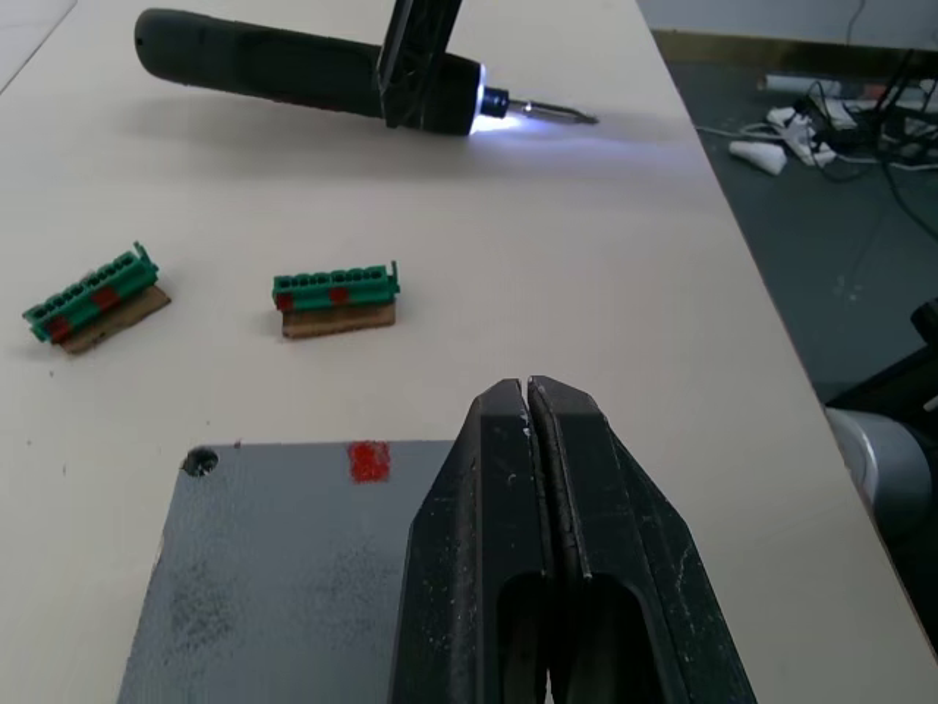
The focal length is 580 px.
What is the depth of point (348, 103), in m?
0.270
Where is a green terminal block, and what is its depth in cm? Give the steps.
Position in the image: (76, 307)
Edge pixels: (82, 279), (102, 311)
Size in pixels = √((102 - 82)² + (311 - 279)²) = 38 px
Physical size ≈ 1.3 cm
Distance = focal length × physical size / size in pixels = 580 × 1.3 / 38 = 19.8 cm
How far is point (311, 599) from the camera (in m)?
0.111
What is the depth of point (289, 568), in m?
0.114
